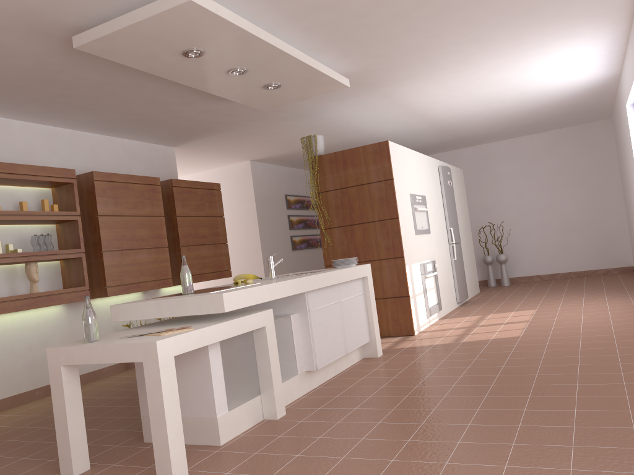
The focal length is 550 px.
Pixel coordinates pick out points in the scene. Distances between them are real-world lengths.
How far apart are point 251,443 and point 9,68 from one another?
3.03 m

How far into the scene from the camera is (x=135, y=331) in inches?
119

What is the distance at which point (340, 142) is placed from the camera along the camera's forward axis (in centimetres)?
791

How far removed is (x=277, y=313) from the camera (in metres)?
3.89

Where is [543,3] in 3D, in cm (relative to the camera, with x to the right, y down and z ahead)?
(161, -167, 390)

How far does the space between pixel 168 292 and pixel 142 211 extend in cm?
116

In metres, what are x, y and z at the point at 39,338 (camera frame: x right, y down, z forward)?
(-2.47, 0.89, 4.88)

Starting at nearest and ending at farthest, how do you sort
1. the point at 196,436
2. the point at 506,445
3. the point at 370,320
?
the point at 506,445 → the point at 196,436 → the point at 370,320

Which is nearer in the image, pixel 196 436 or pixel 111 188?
pixel 196 436

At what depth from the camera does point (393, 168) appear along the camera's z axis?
222 inches

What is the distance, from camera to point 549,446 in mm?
2327

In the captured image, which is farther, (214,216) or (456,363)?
(214,216)

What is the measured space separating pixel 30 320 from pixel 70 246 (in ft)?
2.37

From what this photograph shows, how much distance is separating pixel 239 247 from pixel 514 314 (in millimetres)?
4223

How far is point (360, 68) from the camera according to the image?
480 cm

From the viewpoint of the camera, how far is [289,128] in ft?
21.9

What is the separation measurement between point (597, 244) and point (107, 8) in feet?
27.4

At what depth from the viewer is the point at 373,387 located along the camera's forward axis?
369 centimetres

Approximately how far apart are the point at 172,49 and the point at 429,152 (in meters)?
7.00

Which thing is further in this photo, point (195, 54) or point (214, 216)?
point (214, 216)

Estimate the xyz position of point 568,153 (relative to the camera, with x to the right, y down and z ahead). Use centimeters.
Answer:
(418, -141, 913)

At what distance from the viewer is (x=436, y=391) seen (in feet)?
11.2

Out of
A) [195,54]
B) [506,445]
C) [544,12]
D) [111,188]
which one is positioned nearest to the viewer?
[506,445]
